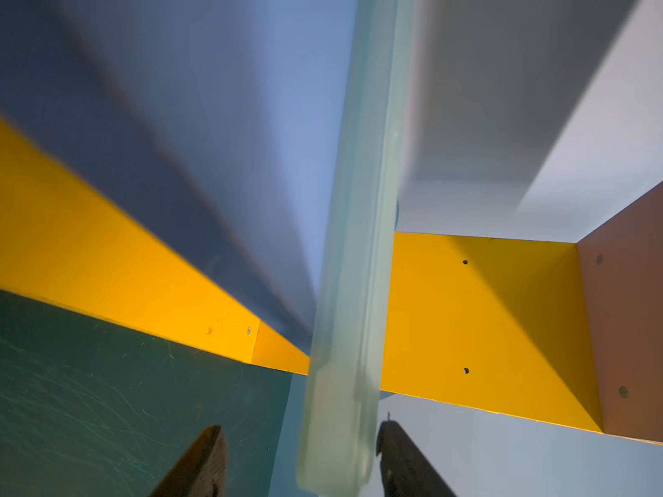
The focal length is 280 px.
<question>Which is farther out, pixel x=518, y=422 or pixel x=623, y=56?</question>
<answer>pixel x=518, y=422</answer>
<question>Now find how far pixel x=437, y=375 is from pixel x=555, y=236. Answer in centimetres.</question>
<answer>33.1</answer>
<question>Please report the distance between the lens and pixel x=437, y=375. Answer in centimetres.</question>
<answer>32.5</answer>
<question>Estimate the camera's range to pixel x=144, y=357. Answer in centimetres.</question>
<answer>19.0</answer>
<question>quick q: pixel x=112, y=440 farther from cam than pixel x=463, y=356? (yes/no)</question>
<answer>No.</answer>
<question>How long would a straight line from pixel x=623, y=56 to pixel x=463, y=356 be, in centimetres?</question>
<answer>29.9</answer>
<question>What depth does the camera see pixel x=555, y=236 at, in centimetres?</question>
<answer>49.5</answer>
